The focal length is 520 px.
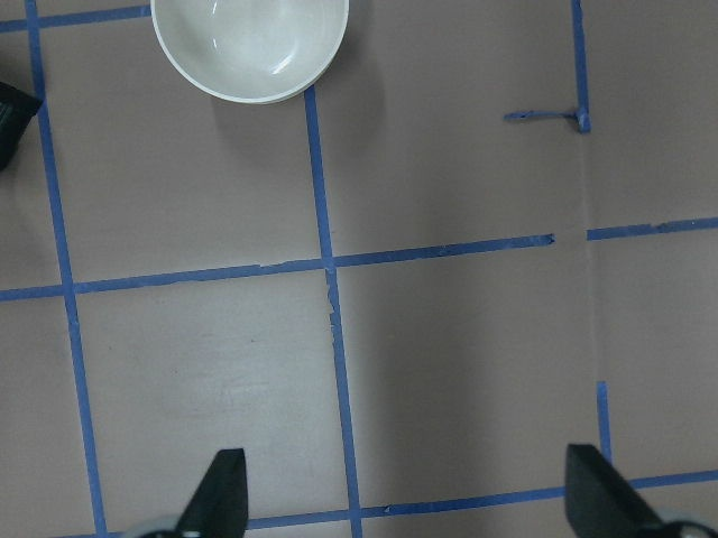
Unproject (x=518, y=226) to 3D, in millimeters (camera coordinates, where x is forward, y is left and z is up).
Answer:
(471, -141, 37)

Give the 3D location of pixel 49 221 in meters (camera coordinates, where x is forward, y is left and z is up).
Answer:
(0.470, 0.285, 0.042)

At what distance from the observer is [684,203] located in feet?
1.545

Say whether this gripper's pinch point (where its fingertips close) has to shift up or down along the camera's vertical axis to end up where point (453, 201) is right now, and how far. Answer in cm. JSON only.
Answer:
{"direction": "up", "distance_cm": 11.9}

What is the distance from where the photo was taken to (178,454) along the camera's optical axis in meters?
0.485

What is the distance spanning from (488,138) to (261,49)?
0.216 metres

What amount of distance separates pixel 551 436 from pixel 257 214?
1.122 ft

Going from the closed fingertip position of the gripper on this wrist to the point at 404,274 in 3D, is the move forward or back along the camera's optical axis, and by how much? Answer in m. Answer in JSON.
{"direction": "forward", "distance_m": 0.315}

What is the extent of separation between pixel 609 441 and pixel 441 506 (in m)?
0.169

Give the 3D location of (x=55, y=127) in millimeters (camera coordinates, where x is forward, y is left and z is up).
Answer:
(464, 277, 127)

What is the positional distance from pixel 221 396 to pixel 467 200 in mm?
290

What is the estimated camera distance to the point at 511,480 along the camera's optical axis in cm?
48.9

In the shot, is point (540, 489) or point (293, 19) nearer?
point (293, 19)

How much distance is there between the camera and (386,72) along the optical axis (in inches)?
18.24

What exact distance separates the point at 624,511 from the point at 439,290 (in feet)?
1.201

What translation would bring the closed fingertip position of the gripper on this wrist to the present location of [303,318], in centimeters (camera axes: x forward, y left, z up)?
(31.7, 6.7, 1.2)

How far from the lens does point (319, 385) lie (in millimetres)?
482

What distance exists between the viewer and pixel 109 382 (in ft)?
1.576

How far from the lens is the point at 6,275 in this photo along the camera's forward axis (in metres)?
0.473

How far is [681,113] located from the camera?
46.6 cm

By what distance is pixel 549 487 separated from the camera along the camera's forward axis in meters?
0.490

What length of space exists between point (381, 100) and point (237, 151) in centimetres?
13.8

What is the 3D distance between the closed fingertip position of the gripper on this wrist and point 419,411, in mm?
335
